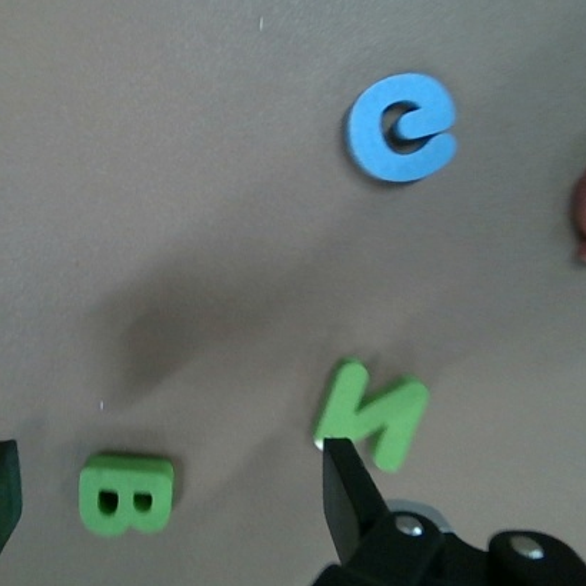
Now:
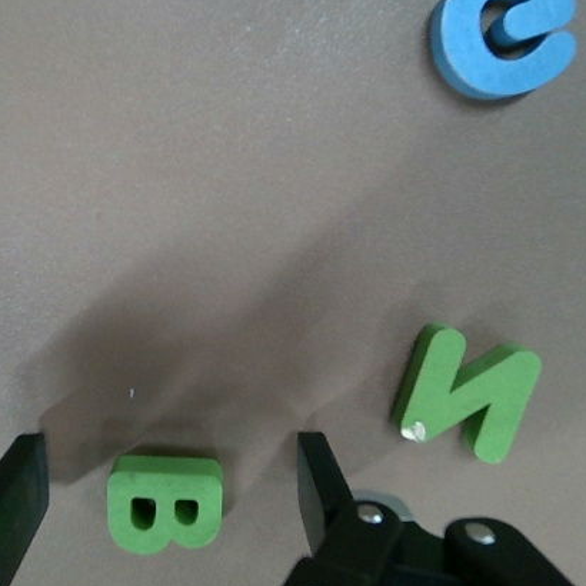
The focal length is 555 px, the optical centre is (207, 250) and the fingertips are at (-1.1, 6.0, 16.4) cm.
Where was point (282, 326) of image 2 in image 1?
[224, 356]
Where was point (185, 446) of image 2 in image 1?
[143, 449]
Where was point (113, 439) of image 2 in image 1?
[85, 441]
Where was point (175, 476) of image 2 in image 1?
[134, 473]
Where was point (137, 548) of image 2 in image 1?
[103, 531]
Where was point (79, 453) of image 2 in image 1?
[56, 453]
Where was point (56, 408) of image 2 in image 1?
[37, 415]
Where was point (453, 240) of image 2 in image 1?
[362, 292]
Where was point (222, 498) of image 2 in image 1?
[172, 491]
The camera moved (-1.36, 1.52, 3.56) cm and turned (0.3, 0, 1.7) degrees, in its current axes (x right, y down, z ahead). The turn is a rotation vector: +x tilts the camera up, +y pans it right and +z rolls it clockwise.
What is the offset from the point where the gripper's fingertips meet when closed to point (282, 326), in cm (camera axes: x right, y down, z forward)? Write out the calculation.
In image 1: (224, 356)
Lens distortion: small
Without the rotation = (224, 356) rotated by (-0.3, 0, -1.7) degrees = (227, 358)
Disparity in x = 227 - 282 = -55 px
Pixels from centre = 227 - 207 = 20 px
Depth = (focal length · move right - pixels from centre · move ahead) / disparity = (555 · (-1.36) - 20 · 3.56) / (-55) = (-754.8 - 71.2) / (-55) = -826 / (-55) = 15.0 cm
Right of the camera = (x - centre x) · depth / focal length = (282 - 207) · 15.0 / 555 = 2.0 cm
Down from the camera = (y - centre y) · depth / focal length = (326 - 250) · 15.0 / 555 = 2.1 cm
From the fingertips = (right, down, depth) - fingertips = (2.0, 2.1, 15.0) - (-1.1, 6.0, 16.4) = (3.1, -3.9, -1.4) cm
Would the fingertips close on that exact spot? no
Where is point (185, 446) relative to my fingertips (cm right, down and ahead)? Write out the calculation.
In image 1: (143, 449)
Lens distortion: small
Without the rotation = (143, 449) rotated by (-0.3, 0, -1.7) degrees = (149, 454)
Disparity in x = 149 - 185 = -36 px
Pixels from centre = 149 - 207 = -58 px
Depth = (focal length · move right - pixels from centre · move ahead) / disparity = (555 · (-1.36) - (-58) · 3.56) / (-36) = (-754.8 - (-206.48)) / (-36) = -548.32 / (-36) = 15.2 cm
Right of the camera = (x - centre x) · depth / focal length = (185 - 207) · 15.2 / 555 = -0.6 cm
Down from the camera = (y - centre y) · depth / focal length = (446 - 250) · 15.2 / 555 = 5.4 cm
From the fingertips = (right, down, depth) - fingertips = (-0.6, 5.4, 15.2) - (-1.1, 6.0, 16.4) = (0.5, -0.6, -1.2) cm
Would the fingertips close on that exact spot? yes
